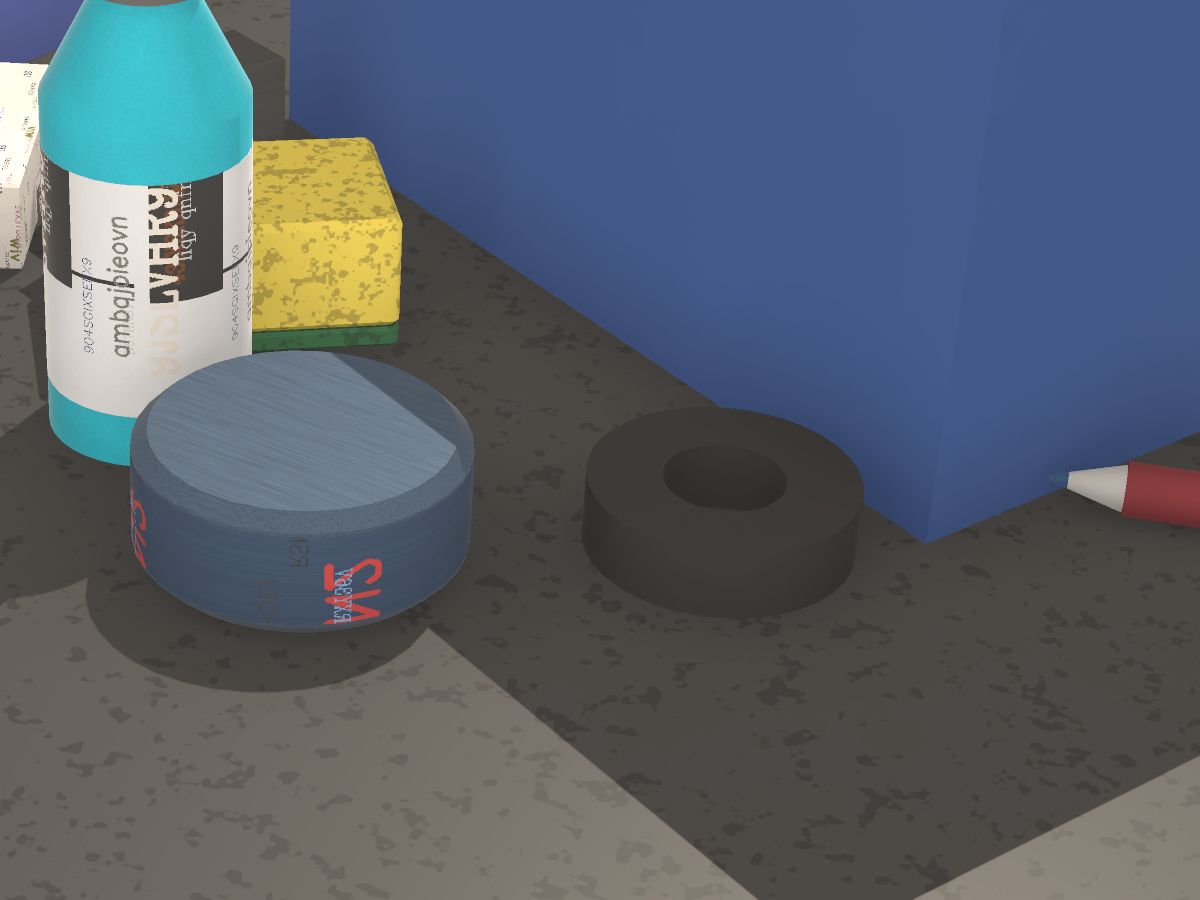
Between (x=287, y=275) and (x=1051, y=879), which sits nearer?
(x=1051, y=879)

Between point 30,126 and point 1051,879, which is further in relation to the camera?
point 30,126

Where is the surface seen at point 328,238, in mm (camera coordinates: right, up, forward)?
(-75, 58, 823)

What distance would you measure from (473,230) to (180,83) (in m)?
0.182

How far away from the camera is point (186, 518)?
2.331 ft

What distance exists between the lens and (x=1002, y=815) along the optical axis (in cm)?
67.9

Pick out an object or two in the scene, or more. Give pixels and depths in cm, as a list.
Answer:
- can (301, 490): 71.2 cm

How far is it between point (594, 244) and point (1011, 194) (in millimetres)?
160

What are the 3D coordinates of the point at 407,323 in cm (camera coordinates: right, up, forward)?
(-5.5, 3.6, 85.8)

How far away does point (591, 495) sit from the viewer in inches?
29.59

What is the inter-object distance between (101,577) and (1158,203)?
11.29 inches

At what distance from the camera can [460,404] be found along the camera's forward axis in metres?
0.821

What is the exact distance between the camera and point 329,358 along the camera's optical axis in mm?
767

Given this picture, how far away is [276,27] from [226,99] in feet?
0.966

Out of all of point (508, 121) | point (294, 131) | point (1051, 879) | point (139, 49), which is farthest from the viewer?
point (294, 131)

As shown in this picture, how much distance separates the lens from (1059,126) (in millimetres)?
732

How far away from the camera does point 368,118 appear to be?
0.932 m

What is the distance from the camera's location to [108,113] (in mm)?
733
